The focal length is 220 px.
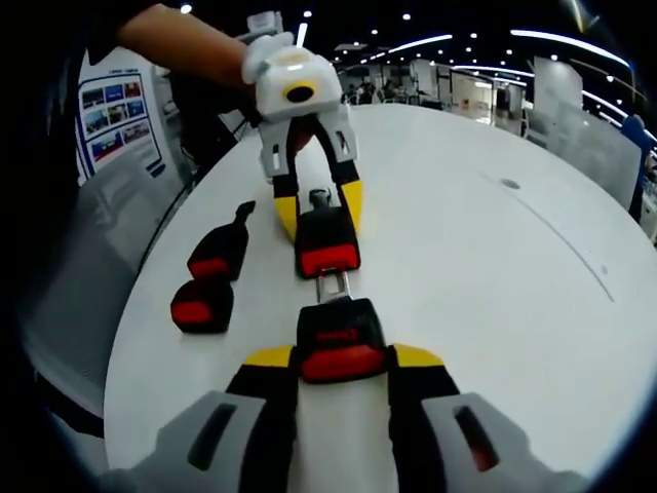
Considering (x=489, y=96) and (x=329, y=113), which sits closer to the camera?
(x=329, y=113)

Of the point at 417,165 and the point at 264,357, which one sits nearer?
the point at 264,357

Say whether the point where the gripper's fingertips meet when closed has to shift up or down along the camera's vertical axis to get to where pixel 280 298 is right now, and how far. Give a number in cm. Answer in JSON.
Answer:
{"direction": "up", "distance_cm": 2.5}

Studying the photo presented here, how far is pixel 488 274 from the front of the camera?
153mm

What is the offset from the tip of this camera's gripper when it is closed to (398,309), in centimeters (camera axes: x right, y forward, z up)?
(4.0, 2.1, 2.1)

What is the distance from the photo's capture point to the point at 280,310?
15.9cm

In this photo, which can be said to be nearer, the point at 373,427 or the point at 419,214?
the point at 373,427

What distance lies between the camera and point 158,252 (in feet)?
0.83

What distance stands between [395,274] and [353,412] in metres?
0.11

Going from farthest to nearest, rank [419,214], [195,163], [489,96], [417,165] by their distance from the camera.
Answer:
[489,96] > [195,163] > [417,165] > [419,214]

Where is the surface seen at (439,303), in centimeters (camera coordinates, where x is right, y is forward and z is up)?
(7.6, 14.4, -3.8)

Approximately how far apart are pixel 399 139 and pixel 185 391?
1.964 ft

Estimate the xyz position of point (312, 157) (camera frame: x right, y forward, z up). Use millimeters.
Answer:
(-51, 425, 200)

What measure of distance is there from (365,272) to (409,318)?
0.05 meters

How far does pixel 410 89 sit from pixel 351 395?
657.9 cm

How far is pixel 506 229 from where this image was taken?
0.19m

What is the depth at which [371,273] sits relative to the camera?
17.5cm

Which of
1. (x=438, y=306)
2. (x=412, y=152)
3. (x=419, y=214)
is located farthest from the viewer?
(x=412, y=152)

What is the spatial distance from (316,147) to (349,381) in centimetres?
50.6

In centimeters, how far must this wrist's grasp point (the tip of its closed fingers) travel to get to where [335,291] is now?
5.1

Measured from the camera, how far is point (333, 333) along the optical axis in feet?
0.36

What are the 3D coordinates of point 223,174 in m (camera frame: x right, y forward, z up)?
(-0.289, 0.472, 0.199)

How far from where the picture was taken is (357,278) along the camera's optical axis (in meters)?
0.17

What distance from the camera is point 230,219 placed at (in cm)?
28.0

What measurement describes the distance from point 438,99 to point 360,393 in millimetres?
6502

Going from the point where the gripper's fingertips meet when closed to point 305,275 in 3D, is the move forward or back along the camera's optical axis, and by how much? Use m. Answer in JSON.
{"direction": "forward", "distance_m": 0.050}

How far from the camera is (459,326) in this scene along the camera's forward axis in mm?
127
